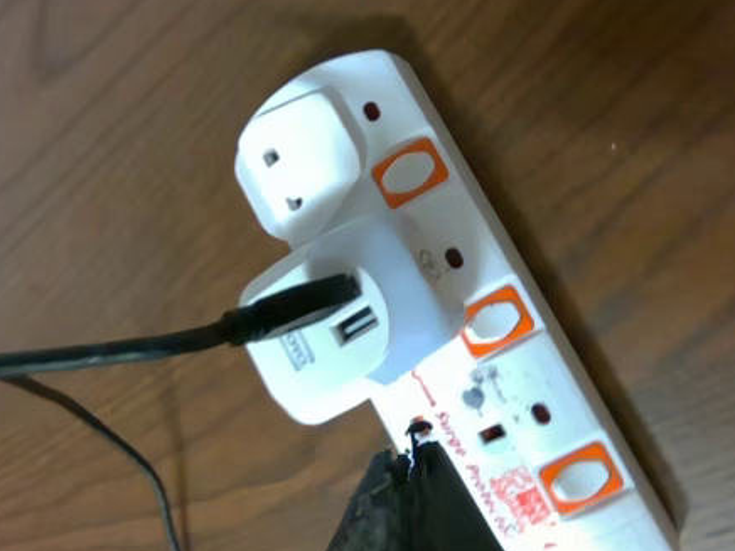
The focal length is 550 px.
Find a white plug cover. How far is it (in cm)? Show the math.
Position in the image: (300, 152)
Opposite edges: (274, 109), (331, 216)
Size in pixels = √((331 − 274)² + (216 − 109)²) = 121 px
True size ≈ 4.3 cm
Distance from the camera = focal length × true size ÷ size in pixels = 550 × 4.3 ÷ 121 = 19.5 cm
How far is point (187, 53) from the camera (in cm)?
24.2
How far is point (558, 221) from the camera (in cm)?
18.3
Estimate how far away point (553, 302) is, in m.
0.188
